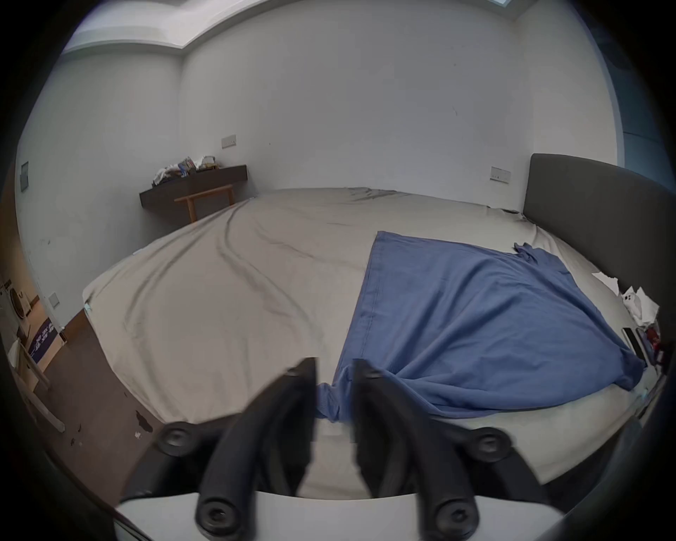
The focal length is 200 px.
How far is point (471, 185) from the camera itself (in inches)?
44.94

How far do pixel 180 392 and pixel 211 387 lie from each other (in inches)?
1.69

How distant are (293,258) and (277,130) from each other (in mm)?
1408

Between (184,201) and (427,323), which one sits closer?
(427,323)

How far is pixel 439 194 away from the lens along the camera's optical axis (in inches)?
48.85

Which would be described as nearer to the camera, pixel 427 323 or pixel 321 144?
pixel 427 323

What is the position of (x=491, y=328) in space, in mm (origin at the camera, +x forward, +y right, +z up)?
(232, 225, -84)

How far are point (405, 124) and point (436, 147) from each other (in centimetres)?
25.7

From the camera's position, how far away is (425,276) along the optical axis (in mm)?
363

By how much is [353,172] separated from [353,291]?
1.245 meters

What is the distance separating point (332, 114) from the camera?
1135mm

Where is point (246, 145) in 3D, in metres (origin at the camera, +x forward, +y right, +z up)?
(1.366, -0.779, 1.071)

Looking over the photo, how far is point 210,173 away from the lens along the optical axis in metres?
1.150

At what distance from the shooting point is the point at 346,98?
1051mm

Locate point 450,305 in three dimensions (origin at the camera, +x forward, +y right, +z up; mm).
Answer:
(284, 178, -53)

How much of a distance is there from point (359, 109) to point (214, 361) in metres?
1.535

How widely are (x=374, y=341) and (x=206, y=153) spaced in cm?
220.0

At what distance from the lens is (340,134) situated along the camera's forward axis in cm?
120.2

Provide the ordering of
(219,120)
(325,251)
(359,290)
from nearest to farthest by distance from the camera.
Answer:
1. (359,290)
2. (325,251)
3. (219,120)

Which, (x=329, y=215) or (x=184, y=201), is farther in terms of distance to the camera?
(x=184, y=201)

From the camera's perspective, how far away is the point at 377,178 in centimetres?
130.3

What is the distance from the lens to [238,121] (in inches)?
49.56

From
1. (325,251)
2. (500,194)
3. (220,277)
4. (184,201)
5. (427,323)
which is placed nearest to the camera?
(427,323)
